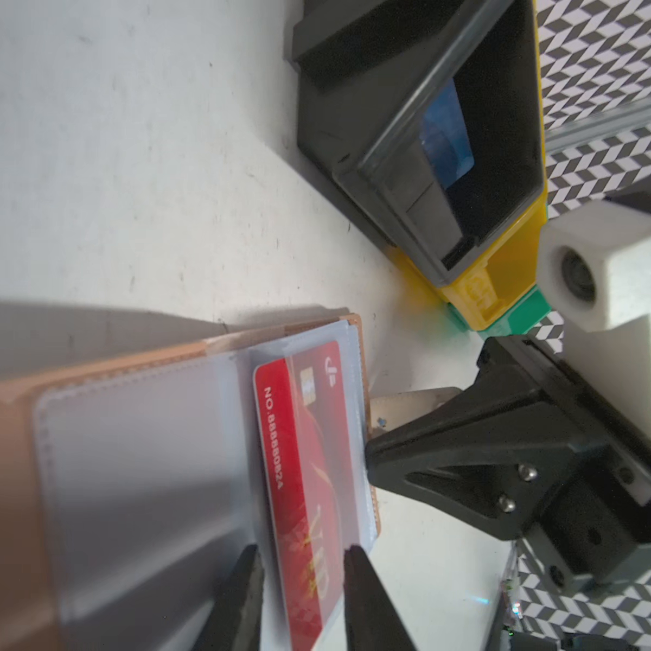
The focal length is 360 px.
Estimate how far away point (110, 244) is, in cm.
8.0
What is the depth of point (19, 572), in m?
0.07
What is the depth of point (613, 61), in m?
0.57
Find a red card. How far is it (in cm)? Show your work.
Location: (298, 385)
Edge pixels: (295, 354), (328, 616)
Apparent span = √((328 - 295)² + (616 - 354)²) = 264 px
True span ≈ 8.8 cm
Depth = focal length · true span / apparent span = 360 · 8.8 / 264 = 12.0 cm
